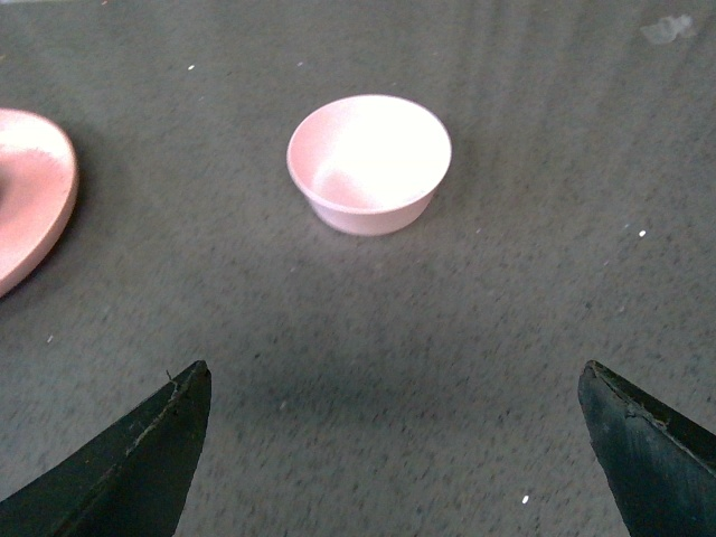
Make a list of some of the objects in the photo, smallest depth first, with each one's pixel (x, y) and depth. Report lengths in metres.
pink bowl: [366, 165]; 0.380 m
pink plate: [38, 178]; 0.387 m

